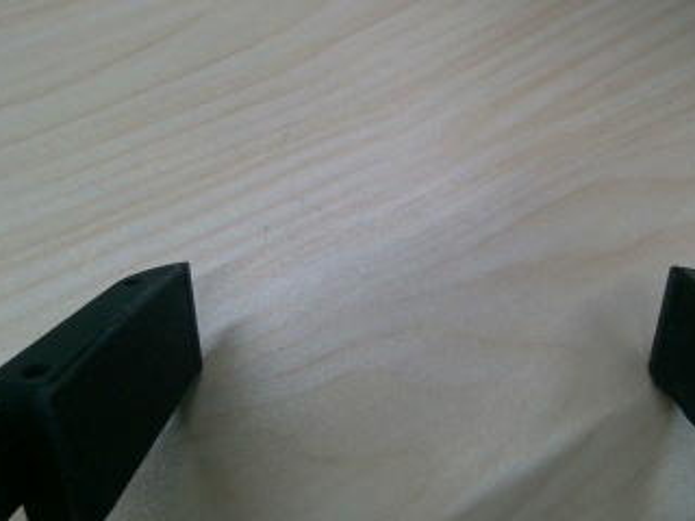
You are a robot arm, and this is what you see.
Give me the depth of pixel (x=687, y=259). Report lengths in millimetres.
101

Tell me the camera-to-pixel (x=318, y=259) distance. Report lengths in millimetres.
110

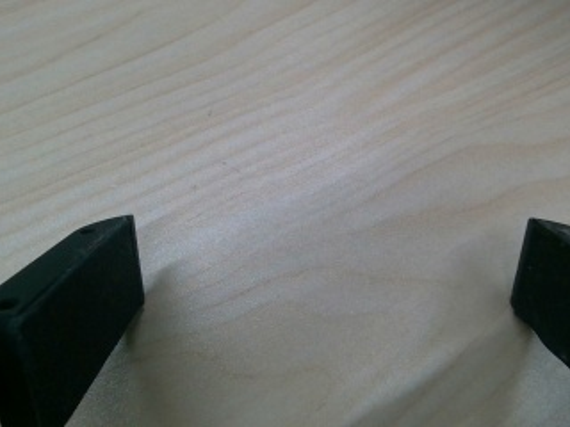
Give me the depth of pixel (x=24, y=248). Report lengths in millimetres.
107

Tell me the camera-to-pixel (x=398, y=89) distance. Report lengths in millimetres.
127

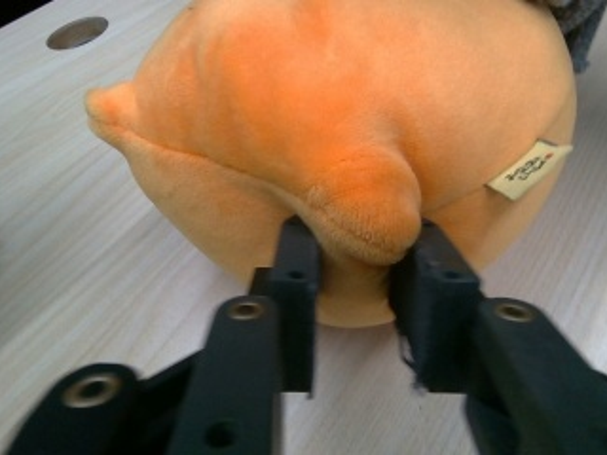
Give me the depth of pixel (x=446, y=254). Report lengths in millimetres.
80

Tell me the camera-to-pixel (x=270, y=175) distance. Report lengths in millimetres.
88

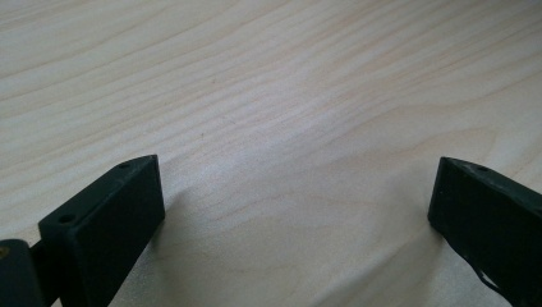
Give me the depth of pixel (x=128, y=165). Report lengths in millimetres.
78

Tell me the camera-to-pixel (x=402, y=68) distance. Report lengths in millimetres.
126

